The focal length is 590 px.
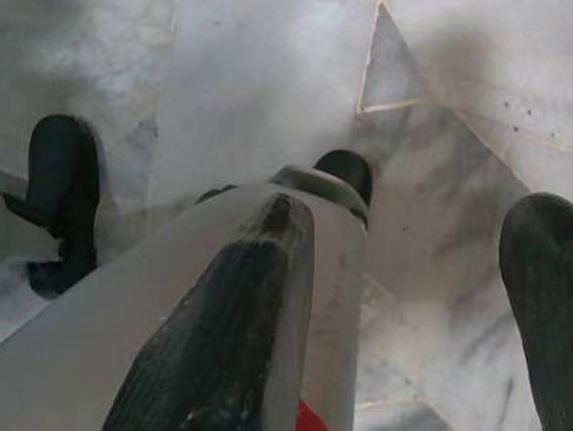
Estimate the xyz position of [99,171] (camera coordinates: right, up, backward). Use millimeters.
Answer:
(-207, 49, -683)

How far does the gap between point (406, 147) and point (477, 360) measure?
0.812 ft

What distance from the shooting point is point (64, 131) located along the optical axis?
65.7 centimetres

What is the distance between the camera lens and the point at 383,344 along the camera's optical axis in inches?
25.63

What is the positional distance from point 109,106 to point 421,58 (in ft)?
1.134

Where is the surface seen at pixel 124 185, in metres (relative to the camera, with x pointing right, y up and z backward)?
(-0.179, 0.034, -0.679)

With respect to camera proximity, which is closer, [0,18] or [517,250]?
[517,250]

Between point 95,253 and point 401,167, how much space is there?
35.8 centimetres

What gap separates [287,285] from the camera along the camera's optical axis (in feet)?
0.248

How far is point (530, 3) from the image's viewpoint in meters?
0.579

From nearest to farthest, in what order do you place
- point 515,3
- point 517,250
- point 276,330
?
point 276,330
point 517,250
point 515,3

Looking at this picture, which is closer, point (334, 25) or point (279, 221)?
point (279, 221)

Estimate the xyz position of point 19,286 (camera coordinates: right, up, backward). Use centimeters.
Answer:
(-29.8, -7.9, -70.5)

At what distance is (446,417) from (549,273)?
2.059 feet

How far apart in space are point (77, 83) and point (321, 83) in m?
0.270

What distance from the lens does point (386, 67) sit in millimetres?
615

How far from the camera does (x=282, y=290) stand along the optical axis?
0.074 metres

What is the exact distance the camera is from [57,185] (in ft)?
2.135

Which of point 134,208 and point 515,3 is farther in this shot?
point 134,208

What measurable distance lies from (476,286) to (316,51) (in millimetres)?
308

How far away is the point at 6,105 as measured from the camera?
2.261ft

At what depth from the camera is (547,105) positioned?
592mm

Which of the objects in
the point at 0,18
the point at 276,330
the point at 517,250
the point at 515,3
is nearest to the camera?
the point at 276,330
